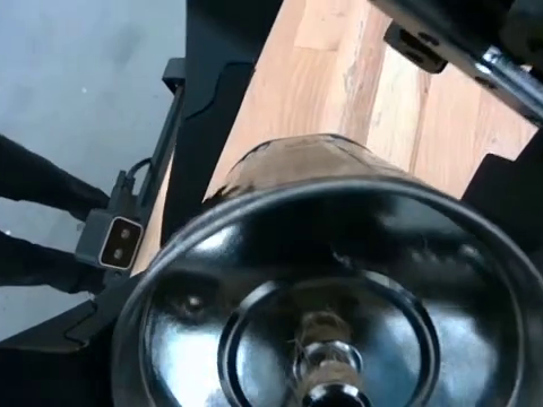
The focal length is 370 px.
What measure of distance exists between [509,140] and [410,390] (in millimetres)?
321

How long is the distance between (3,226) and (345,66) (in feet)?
4.25

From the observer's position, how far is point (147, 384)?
0.08m

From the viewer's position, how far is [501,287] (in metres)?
0.08

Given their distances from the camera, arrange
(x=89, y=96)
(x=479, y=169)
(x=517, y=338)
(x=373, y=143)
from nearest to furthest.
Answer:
(x=517, y=338) < (x=479, y=169) < (x=373, y=143) < (x=89, y=96)

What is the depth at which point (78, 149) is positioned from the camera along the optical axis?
1.28m

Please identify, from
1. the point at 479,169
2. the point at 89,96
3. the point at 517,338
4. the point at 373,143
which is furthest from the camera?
the point at 89,96

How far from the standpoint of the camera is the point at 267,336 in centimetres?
8.0

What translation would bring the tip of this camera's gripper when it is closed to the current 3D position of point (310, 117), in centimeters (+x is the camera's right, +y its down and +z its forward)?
(2.5, -10.4, 24.9)

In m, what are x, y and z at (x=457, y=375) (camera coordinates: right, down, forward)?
(0.041, 0.038, 0.078)

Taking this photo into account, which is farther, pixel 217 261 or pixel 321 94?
pixel 321 94

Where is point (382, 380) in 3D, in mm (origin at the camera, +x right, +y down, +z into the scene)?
(24, 39, 79)

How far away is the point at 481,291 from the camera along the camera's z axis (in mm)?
75

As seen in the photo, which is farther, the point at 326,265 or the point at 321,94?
the point at 321,94

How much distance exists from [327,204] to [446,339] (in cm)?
4.0

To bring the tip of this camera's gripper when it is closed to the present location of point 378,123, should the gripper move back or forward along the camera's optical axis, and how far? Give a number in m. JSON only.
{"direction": "forward", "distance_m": 0.237}

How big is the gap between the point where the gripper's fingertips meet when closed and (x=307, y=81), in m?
0.30

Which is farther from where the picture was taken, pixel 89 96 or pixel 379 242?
pixel 89 96

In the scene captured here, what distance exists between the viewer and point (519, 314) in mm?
72

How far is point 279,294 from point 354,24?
37.7cm

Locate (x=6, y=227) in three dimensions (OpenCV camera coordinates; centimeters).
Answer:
(-87.3, 8.0, 121.2)

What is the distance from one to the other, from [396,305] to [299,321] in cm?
2.1

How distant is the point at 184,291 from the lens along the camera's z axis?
76 millimetres

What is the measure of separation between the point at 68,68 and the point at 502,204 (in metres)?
1.61

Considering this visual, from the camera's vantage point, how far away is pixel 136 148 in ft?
4.09

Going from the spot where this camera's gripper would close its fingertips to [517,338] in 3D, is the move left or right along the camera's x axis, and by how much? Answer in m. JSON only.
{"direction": "right", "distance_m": 0.037}

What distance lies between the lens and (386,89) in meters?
0.35
